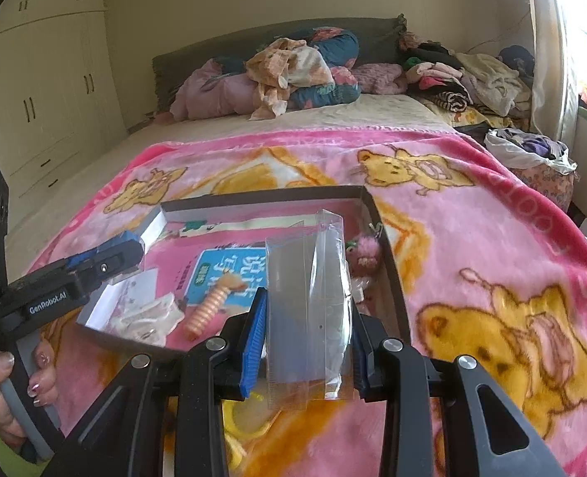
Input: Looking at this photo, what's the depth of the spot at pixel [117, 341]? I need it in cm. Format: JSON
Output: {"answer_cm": 16.9}
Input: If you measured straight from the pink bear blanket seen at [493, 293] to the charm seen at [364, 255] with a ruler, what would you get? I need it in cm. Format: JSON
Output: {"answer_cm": 14.4}
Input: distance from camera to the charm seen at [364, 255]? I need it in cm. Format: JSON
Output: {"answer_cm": 22.6}
